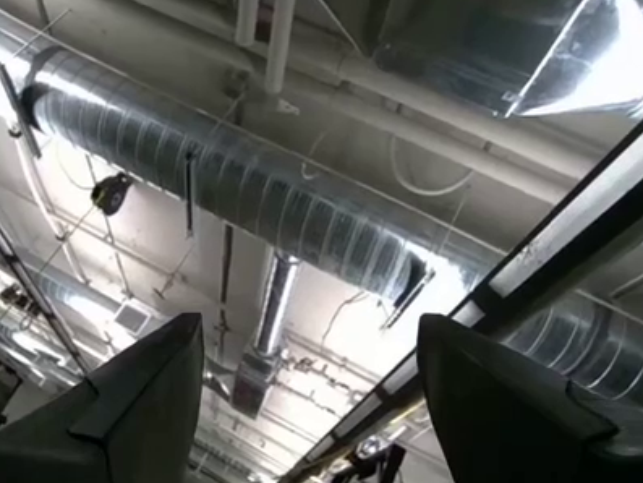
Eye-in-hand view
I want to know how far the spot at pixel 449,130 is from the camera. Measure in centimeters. 221.4 cm.
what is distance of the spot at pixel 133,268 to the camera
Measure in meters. 4.639 m.
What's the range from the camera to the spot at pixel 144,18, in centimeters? 250.4 cm.
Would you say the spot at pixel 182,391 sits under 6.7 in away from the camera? Yes.
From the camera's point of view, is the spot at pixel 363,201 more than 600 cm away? No.
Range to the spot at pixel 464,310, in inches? 74.8 in.
